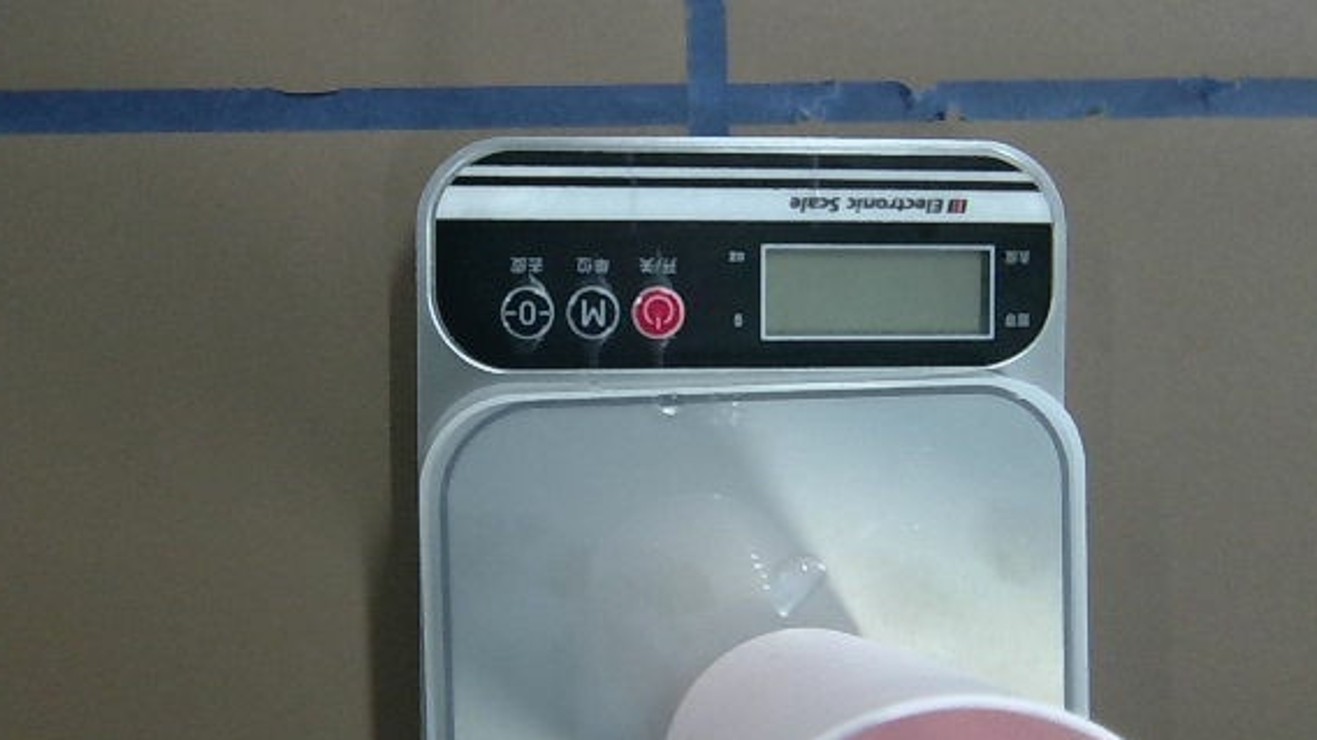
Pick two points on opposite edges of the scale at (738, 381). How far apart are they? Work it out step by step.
Actual size ≈ 14.4 cm
Opposite edges: (420, 526), (1083, 516)
Size in pixels = sqrt((1083 - 420)^2 + (526 - 516)^2) = 663 px
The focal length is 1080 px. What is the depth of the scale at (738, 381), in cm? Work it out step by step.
Distance from the camera = focal length * actual size / size in pixels = 1080 * 14.4 / 663 = 23.5 cm
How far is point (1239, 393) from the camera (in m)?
0.278
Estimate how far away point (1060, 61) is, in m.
0.271
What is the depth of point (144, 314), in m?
0.252
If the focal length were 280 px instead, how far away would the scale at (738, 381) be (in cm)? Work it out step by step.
Distance from the camera = focal length * actual size / size in pixels = 280 * 14.4 / 663 = 6.1 cm
